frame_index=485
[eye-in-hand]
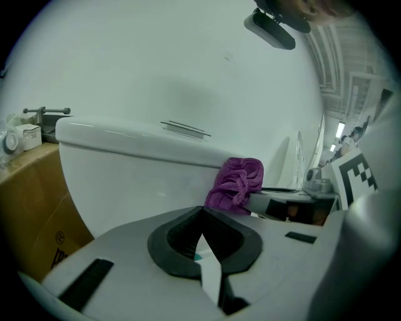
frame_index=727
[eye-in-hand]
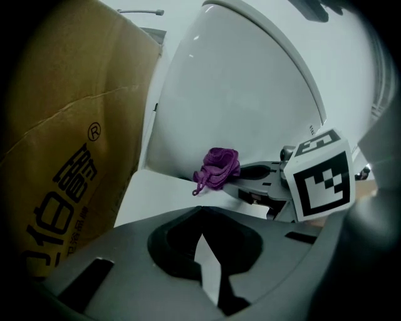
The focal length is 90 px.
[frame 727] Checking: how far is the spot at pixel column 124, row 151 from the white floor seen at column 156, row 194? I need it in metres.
Somewhere around 0.227 m.
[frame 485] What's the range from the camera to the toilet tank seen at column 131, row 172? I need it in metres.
About 0.093 m from the camera.
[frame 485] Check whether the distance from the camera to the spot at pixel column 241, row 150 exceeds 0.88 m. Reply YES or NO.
NO
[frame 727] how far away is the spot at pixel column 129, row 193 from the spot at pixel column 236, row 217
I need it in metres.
Looks like 0.142 m.
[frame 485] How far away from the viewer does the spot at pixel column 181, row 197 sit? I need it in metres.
It's about 0.131 m away.
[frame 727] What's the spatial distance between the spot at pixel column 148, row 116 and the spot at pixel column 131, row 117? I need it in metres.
Just about 0.101 m.
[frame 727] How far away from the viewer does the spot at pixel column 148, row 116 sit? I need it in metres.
Depth: 0.316 m.
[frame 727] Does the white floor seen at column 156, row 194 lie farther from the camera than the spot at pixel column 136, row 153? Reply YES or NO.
NO
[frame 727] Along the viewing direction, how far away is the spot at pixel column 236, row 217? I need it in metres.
It's about 0.071 m away.
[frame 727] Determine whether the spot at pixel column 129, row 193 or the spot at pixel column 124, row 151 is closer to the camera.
Should be the spot at pixel column 129, row 193.
